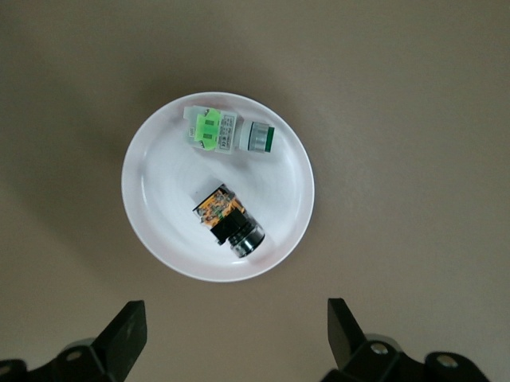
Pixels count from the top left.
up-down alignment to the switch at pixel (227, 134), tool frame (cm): up: 9.7
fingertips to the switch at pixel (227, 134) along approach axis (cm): 11.5
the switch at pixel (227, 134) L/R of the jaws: left
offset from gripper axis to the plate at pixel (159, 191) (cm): left: 8.6, up: 4.3
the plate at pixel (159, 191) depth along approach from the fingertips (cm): 15.6
